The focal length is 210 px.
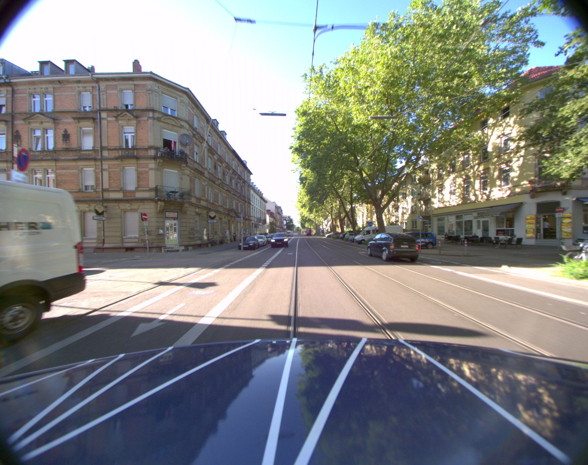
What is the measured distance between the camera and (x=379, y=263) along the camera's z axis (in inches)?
412

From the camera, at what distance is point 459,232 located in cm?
2748

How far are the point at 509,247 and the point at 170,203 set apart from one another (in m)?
29.7

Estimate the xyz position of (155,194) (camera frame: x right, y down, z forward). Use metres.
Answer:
(-12.09, -3.50, 17.83)

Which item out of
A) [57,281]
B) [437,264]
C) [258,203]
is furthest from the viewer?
[258,203]

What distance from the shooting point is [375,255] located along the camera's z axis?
1210 centimetres

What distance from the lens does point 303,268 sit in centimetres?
943

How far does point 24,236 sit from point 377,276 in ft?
28.8

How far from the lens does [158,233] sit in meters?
18.1

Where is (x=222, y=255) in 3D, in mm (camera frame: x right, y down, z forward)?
(-5656, 1646, 16167)

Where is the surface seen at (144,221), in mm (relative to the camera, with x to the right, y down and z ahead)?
(-10637, -901, 14557)

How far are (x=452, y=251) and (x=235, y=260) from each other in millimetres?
16687

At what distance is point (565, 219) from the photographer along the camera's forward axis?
17.7 metres

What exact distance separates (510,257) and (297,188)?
45.8m

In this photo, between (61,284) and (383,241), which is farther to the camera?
(383,241)

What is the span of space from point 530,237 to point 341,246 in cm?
1719

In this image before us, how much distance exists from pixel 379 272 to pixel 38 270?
9130mm

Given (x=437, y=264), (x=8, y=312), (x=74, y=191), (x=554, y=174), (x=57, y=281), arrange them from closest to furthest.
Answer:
(x=8, y=312) → (x=57, y=281) → (x=437, y=264) → (x=554, y=174) → (x=74, y=191)

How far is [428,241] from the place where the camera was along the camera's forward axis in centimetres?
1932

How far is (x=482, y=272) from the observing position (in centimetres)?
822

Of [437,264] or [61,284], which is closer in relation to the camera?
[61,284]

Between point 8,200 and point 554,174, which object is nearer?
point 8,200

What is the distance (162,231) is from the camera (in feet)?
60.0
